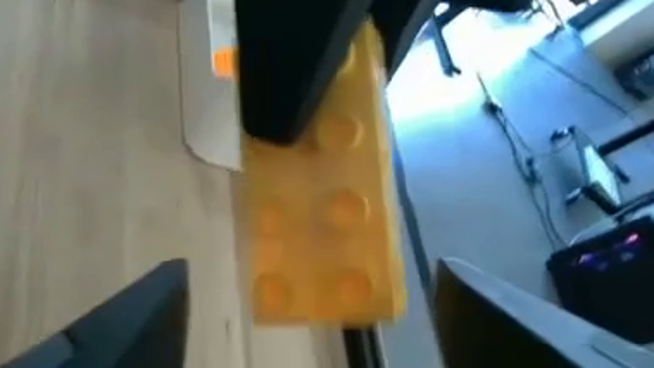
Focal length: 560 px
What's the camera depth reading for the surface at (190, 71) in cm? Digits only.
44.2
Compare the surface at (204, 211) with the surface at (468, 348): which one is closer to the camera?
surface at (468, 348)
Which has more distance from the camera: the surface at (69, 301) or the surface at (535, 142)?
surface at (535, 142)
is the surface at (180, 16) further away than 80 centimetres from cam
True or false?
false
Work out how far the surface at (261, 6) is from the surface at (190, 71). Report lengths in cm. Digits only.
36.3
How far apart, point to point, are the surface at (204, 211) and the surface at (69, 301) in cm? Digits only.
12.6
